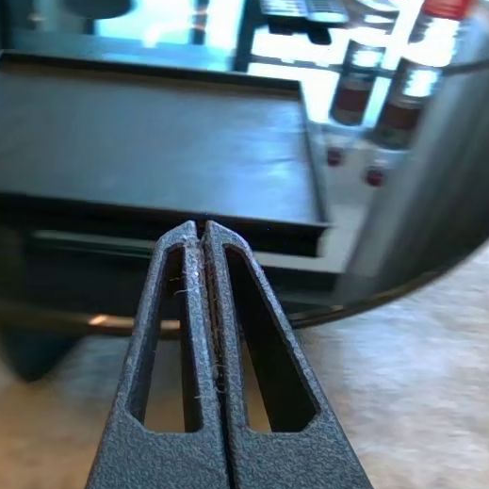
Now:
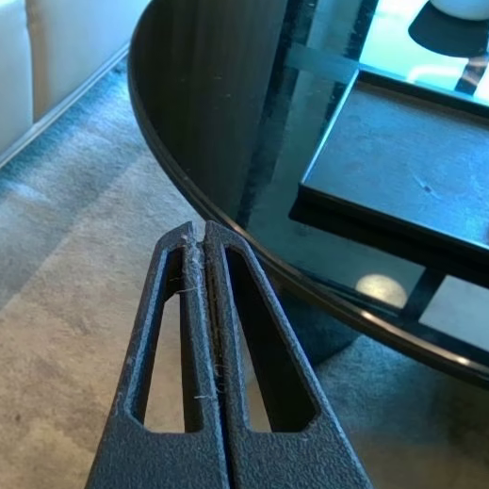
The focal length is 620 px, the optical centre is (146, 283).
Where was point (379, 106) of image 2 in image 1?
[17, 87]
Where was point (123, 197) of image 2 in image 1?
out of view
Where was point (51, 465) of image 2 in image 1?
out of view
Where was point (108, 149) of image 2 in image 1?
out of view
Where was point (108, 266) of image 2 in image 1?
out of view
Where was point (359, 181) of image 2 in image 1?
out of view
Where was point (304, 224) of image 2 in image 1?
out of view
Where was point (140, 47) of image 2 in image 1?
out of view
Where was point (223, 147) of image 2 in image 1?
out of view
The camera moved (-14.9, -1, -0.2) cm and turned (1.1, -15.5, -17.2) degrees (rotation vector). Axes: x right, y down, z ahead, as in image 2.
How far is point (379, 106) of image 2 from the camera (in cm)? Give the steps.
Same point in image 1: (17, 87)
Lens distortion: small
Without the rotation = (17, 87) rotated by (-1.1, 15.5, 17.2) degrees = (245, 97)
Shift in x = 245 - 379 = -134 px
Pixels from centre = 245 - 146 = 99 px
Depth = (focal length * move right - pixels from centre * move ahead) / shift = (620 * (-14.9) - 99 * (-0.2)) / (-134) = (-9238 - (-19.8)) / (-134) = -9218.2 / (-134) = 68.8 cm
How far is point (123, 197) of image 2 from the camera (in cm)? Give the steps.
Same point in image 1: out of view, so can't triangulate
Estimated depth ~ 125.8 cm
